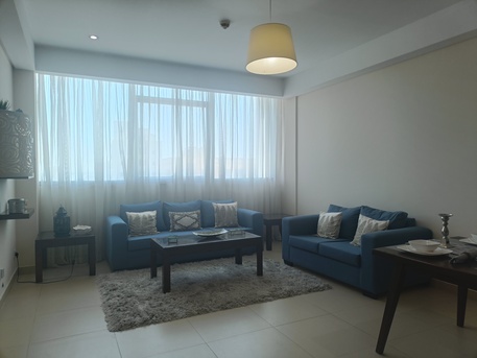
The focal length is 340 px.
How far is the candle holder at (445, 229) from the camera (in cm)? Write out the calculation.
Edge pixels: (449, 213), (445, 245)
True span: about 24.4 cm
Span in pixels = sqrt((449 - 445)^2 + (245 - 213)^2) = 32 px
Depth = focal length * true span / span in pixels = 340 * 24.4 / 32 = 259.2 cm
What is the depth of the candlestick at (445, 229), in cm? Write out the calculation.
Edge pixels: (449, 213), (445, 245)
True span: about 24.4 cm
Span in pixels = sqrt((449 - 445)^2 + (245 - 213)^2) = 32 px
Depth = focal length * true span / span in pixels = 340 * 24.4 / 32 = 259.2 cm
